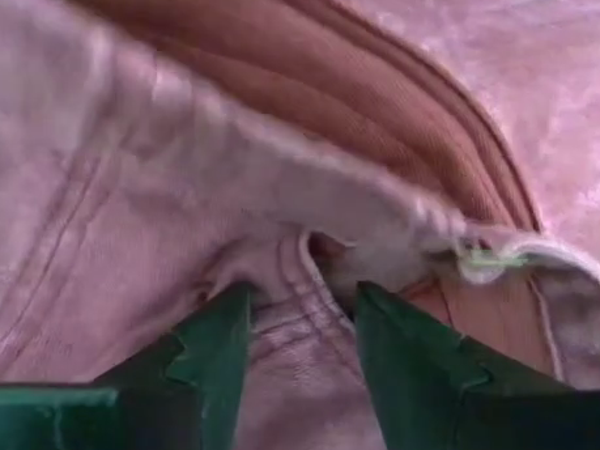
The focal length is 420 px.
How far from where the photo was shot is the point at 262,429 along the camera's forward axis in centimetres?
11.0

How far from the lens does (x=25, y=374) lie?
0.10 metres

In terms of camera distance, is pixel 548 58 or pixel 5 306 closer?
pixel 5 306

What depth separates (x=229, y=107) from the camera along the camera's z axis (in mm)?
104

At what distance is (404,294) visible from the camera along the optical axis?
0.12 metres

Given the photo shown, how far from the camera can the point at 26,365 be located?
10.4 cm

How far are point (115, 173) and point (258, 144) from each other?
0.04 m

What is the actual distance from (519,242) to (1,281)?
13.2 centimetres

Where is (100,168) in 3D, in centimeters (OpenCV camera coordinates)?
(-5.3, -1.5, 10.7)

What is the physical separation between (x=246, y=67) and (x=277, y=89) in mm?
10

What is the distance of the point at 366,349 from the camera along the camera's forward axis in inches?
3.92

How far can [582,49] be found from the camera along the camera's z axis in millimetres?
124

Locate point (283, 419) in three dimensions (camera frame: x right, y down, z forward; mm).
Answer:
(-5, 51, 111)

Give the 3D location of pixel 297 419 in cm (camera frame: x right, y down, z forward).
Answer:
(-0.1, 5.1, 11.1)

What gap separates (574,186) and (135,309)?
12.3cm

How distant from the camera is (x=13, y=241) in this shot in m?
0.10

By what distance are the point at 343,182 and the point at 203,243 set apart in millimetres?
39

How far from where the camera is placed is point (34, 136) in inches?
4.15

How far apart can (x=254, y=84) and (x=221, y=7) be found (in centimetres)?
2.1
